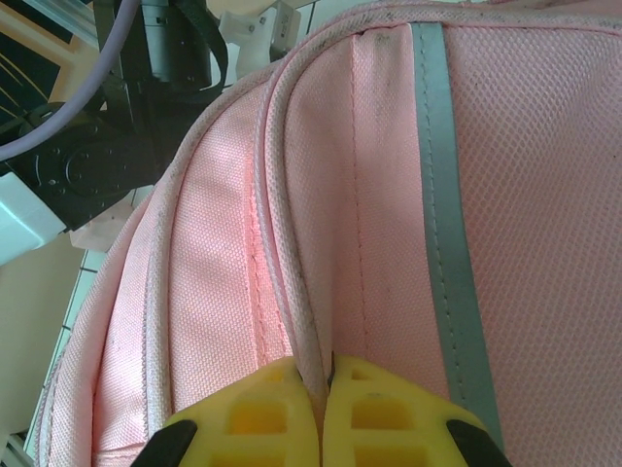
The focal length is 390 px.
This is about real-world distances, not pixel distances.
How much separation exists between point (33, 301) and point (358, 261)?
727mm

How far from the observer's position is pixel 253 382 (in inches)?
3.01

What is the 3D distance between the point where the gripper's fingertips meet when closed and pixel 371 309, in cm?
2.2

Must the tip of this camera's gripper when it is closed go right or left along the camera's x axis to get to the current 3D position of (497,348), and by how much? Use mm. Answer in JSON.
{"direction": "right", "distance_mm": 45}

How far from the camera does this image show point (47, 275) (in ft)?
2.137

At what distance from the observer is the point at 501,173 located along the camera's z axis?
0.333 feet

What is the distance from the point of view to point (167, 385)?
98mm

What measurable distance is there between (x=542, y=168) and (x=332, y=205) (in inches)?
2.25

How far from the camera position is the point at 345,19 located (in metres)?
0.105

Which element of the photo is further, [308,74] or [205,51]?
[205,51]

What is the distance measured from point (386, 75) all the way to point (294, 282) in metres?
0.065

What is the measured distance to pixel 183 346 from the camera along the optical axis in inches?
3.99

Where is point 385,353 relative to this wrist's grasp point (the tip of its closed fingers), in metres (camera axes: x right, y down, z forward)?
(0.017, -0.005, 0.005)

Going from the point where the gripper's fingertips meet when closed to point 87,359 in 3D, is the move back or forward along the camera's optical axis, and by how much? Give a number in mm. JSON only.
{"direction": "forward", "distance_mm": 30}

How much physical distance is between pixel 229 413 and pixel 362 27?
0.333 feet

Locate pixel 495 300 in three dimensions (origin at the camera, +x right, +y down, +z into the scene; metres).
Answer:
(0.047, 0.016, 0.098)

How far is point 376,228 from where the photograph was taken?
106 millimetres

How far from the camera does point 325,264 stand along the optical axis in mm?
89

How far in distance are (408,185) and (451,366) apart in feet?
0.157

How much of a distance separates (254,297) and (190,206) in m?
0.036

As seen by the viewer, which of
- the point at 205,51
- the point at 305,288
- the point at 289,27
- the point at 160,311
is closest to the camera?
the point at 305,288

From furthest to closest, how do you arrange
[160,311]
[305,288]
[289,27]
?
[289,27], [160,311], [305,288]

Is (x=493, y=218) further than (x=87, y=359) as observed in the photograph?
No

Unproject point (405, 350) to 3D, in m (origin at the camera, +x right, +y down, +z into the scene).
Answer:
(0.024, 0.029, 0.098)

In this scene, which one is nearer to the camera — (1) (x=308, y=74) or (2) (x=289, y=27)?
(1) (x=308, y=74)

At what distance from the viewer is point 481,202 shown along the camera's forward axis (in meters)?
0.101

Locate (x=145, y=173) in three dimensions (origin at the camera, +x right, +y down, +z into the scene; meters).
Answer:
(-0.111, -0.043, 0.256)
